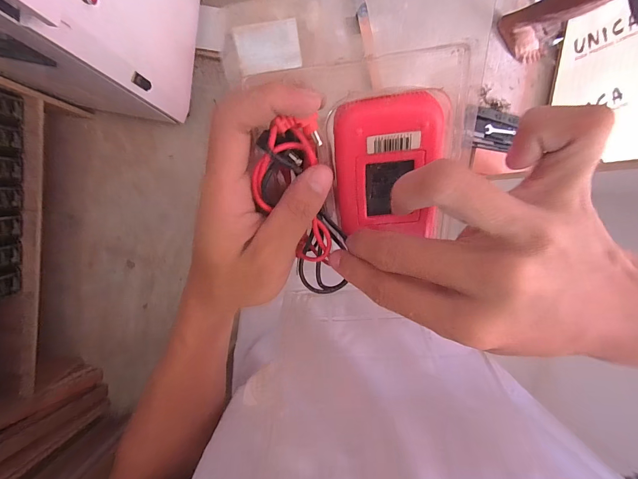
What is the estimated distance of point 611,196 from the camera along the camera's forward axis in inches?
26.94

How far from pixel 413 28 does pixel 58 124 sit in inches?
57.25

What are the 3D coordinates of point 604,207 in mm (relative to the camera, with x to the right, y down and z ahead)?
(639, -72, 697)

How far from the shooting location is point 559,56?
137.5 cm

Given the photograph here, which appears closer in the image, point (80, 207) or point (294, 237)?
point (294, 237)

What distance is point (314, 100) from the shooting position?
150mm

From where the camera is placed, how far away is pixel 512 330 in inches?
5.22

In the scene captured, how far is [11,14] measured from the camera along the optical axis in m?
0.491

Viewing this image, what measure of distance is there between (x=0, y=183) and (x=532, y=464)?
4.372 ft

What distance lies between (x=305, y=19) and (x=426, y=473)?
1.303m

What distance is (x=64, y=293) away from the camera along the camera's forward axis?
1.300 m

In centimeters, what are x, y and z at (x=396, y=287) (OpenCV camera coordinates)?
(4.0, 2.4, 15.9)

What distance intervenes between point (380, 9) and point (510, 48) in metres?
0.589

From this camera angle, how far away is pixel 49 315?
1.277 m

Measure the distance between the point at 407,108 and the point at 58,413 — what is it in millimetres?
1691

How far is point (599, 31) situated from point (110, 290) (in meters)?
2.501

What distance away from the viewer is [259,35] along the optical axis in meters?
0.144

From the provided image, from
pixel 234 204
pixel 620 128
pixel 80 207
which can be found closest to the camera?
pixel 234 204

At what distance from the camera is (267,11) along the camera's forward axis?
110.2 centimetres

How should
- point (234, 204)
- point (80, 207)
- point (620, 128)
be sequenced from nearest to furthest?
point (234, 204), point (80, 207), point (620, 128)

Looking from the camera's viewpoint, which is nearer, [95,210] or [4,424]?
[4,424]

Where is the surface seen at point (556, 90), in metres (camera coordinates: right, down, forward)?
(1.070, -0.672, 1.406)

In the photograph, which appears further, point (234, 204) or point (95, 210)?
point (95, 210)
